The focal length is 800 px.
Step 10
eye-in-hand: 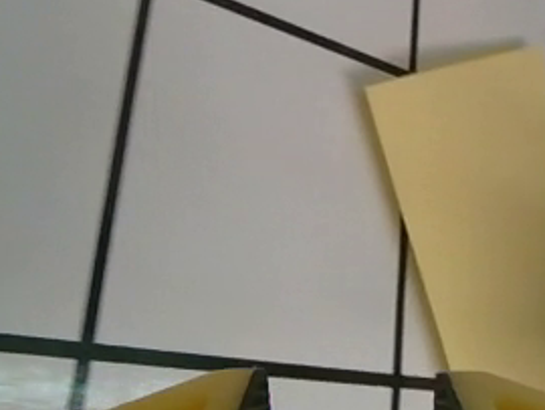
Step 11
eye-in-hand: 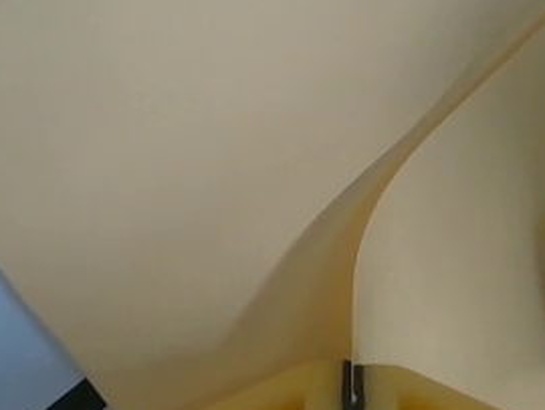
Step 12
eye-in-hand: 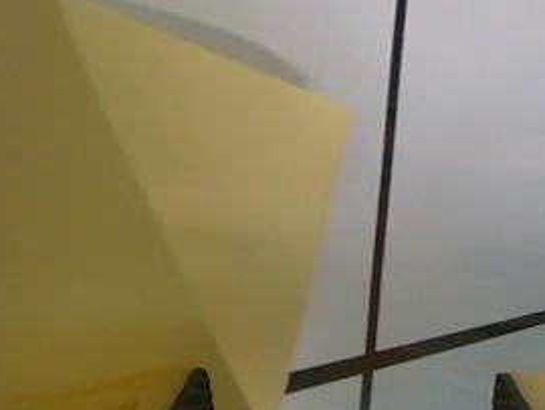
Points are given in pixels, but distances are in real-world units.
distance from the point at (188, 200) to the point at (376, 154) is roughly 5.5 cm
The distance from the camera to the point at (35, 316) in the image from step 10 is 18.9 cm.
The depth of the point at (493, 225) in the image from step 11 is 10.6 cm.
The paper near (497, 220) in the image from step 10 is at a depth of 28.4 cm.
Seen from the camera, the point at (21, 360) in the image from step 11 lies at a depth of 9.3 cm.
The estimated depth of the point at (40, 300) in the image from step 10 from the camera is 19.0 cm.
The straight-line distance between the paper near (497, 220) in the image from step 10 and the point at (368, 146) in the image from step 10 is 6.4 cm.
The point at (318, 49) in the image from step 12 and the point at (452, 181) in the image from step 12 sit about 5.7 cm from each other.
